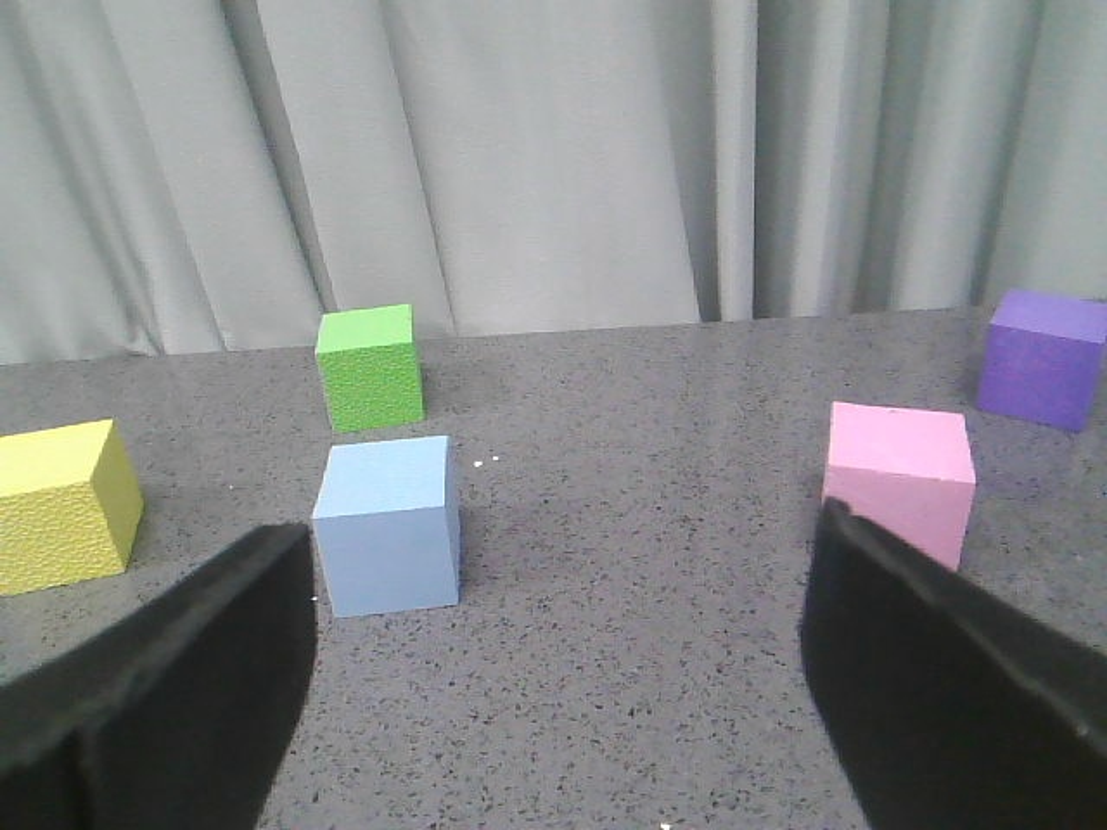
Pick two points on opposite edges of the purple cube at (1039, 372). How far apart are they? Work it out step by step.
Physical size ≈ 7.8 cm
Edge pixels: (1031, 418), (1055, 296)
Apparent size = sqrt((1055 - 1031)^2 + (418 - 296)^2) = 124 px
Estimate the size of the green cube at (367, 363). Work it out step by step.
Physical size ≈ 7.8 cm
Edge pixels: (360, 310), (377, 425)
Apparent size = sqrt((377 - 360)^2 + (425 - 310)^2) = 116 px
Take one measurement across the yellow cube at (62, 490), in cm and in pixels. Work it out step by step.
Physical size ≈ 8.2 cm
Edge pixels: (52, 430), (77, 580)
Apparent size = sqrt((77 - 52)^2 + (580 - 430)^2) = 152 px
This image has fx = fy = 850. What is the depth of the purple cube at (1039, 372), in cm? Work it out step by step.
Distance = focal length * physical size / apparent size = 850 * 7.8 / 124 = 53.5 cm
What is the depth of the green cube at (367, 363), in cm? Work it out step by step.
Distance = focal length * physical size / apparent size = 850 * 7.8 / 116 = 57.2 cm
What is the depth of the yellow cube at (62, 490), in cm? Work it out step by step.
Distance = focal length * physical size / apparent size = 850 * 8.2 / 152 = 45.9 cm
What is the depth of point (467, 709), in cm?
35.9
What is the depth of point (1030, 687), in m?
0.069
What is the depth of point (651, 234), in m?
0.648
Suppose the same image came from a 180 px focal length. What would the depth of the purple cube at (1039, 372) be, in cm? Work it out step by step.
Distance = focal length * physical size / apparent size = 180 * 7.8 / 124 = 11.3 cm
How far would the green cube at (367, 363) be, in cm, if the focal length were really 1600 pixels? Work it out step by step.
Distance = focal length * physical size / apparent size = 1600 * 7.8 / 116 = 107.6 cm
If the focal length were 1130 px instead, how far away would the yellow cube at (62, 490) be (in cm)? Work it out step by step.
Distance = focal length * physical size / apparent size = 1130 * 8.2 / 152 = 61.0 cm
